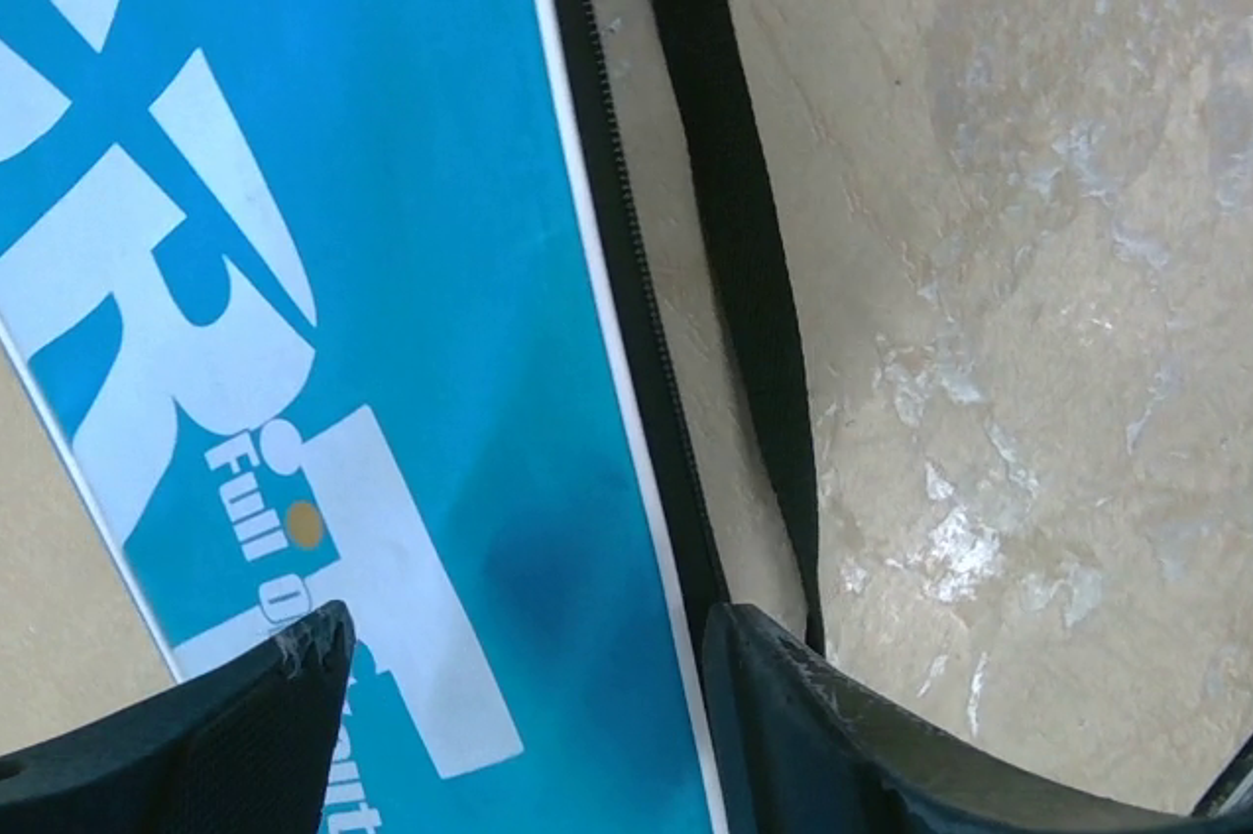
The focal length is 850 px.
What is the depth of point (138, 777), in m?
0.077
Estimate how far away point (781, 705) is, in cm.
11.4
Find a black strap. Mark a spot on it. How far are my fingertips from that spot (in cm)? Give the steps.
Where the fingertips would meet: pixel (546, 623), depth: about 14.8 cm
Black strap: pixel (760, 266), depth: about 22.3 cm
Forward = object depth - fingertip depth = 22.3 - 14.8 = 7.5 cm
Right of the fingertips: about 5.2 cm
Down from the fingertips: about -8.1 cm
Straight-line distance = sqrt(forward^2 + right^2 + down^2) = sqrt(7.5^2 + 5.2^2 + (-8.1)^2) = 12.2 cm
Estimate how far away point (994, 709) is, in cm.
22.3
